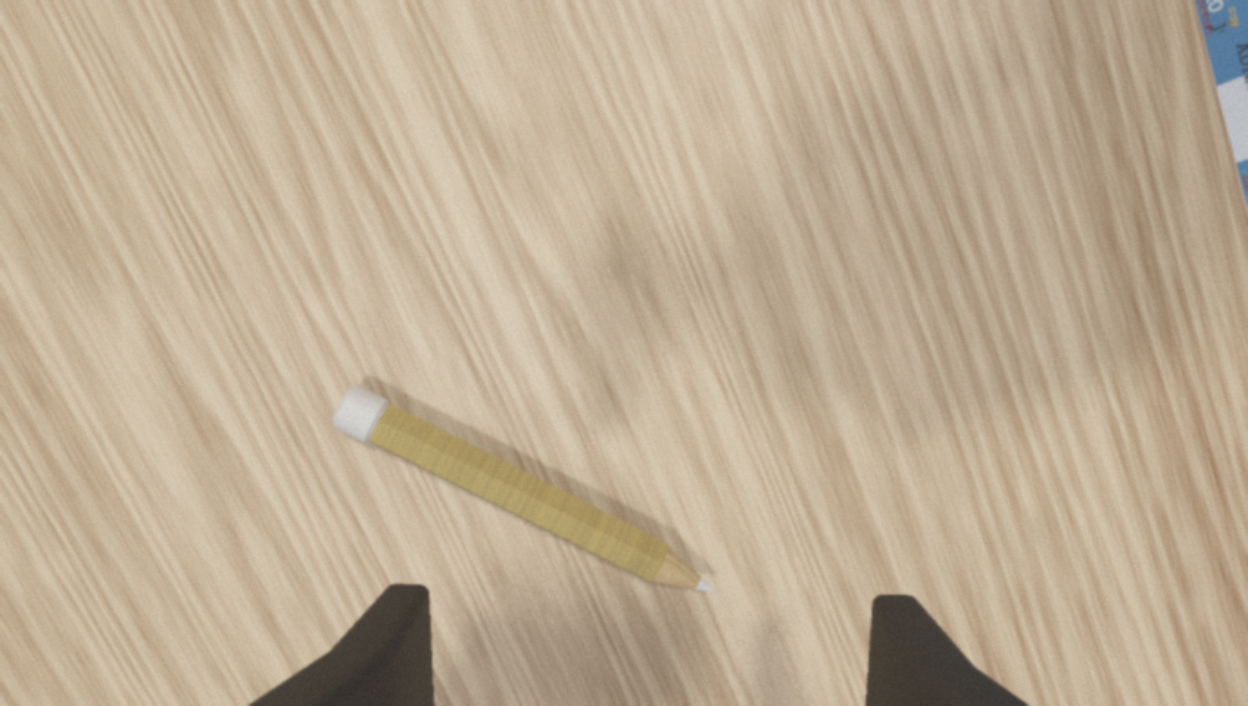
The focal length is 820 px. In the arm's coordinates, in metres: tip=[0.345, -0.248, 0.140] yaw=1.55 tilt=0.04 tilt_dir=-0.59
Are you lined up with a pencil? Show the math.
Pencil: at (512, 489)
Where the gripper would land: (657, 465)
Gap right in the picture ≈ -0.032 m
Gap up in the picture ≈ -0.003 m
Picture right, in the arm's axes = (cos(yaw), sin(yaw)) = (cos(1.55), sin(1.55)) = (0.021, 1.000)
Picture up, in the arm's axes = (-sin(yaw), cos(yaw)) = (-1.000, 0.021)
Move = gap right × picture right + gap up × picture up = -0.032 × (0.021, 1.000) + (-0.003) × (-1.000, 0.021) = (0.002, -0.032) m
Target = tip + move = (0.345, -0.248) + (0.002, -0.032) = (0.347, -0.280) m
Distance to move = √(0.002² + (-0.032)²) = 0.032 m
Lined up (within 0.02 m)? 0.032 ≥ 0.02, so no
